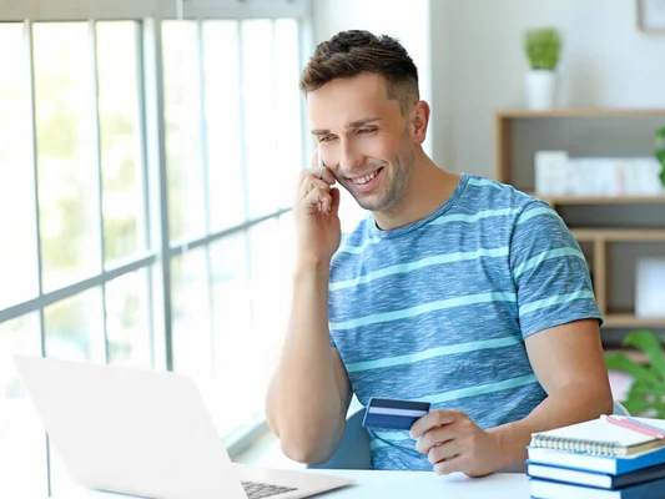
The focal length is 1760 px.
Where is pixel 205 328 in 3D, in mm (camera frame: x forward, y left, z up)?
(5678, 411, -256)

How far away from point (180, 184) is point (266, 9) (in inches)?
60.9

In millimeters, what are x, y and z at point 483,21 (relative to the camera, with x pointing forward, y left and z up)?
(8933, -768, 1158)

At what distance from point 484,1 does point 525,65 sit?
1.26ft

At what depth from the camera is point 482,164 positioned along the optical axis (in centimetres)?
907

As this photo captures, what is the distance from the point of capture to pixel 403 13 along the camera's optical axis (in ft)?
24.7

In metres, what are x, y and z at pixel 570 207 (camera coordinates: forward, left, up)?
(9.01, -1.22, 0.21)

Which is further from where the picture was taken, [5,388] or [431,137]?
[431,137]

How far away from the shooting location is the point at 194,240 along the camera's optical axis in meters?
5.39

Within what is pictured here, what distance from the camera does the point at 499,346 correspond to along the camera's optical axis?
323 centimetres

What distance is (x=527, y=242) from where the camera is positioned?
3.19 metres

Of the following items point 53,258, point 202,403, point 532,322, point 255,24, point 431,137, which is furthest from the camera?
point 431,137

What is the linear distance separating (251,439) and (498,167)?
8.50ft

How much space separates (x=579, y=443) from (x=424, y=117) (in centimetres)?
139

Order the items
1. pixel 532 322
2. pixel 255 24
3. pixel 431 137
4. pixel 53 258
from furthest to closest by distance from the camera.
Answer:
pixel 431 137 > pixel 255 24 > pixel 53 258 > pixel 532 322

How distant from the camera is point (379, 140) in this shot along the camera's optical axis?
3.30 metres

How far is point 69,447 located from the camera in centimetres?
260

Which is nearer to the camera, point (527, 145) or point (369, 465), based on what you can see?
point (369, 465)

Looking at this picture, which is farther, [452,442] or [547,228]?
[547,228]

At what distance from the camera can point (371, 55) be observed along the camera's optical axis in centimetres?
330

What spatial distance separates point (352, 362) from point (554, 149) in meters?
5.68

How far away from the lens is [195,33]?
5246 millimetres

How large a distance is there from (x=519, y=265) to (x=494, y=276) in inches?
2.6
